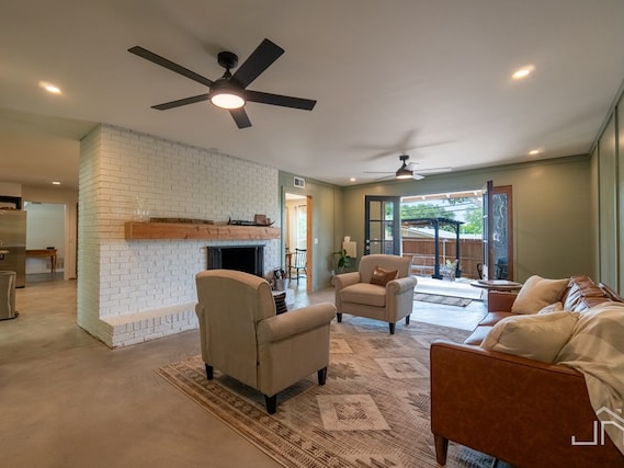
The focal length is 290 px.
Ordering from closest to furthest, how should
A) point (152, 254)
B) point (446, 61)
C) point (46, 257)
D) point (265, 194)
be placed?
point (446, 61) → point (152, 254) → point (265, 194) → point (46, 257)

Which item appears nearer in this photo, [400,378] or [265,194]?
[400,378]

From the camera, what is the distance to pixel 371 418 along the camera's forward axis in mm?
1992

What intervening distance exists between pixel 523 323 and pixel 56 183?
9.22 m

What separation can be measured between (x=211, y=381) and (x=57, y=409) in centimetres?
104

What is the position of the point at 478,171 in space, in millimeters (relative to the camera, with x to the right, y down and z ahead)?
(3282, -1236, 5994)

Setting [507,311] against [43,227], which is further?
[43,227]

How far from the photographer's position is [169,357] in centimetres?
292

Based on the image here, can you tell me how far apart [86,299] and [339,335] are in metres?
3.28

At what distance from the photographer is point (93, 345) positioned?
3180 millimetres

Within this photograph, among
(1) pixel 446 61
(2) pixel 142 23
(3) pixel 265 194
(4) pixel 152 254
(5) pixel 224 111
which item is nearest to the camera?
(2) pixel 142 23

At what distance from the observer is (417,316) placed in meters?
4.61

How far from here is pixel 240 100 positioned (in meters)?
2.13

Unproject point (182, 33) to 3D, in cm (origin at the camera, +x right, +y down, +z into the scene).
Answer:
(-85, -131, 189)

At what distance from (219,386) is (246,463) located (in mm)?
892

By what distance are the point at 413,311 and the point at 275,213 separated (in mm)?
3038

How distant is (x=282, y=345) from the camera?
6.68ft

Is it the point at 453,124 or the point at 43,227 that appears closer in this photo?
the point at 453,124

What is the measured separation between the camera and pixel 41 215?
31.3ft

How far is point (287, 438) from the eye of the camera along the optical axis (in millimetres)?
1757

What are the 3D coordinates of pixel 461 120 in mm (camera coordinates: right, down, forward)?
(1697, -1305, 3457)

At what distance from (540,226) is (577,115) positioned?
2493 millimetres

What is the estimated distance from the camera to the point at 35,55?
2095mm
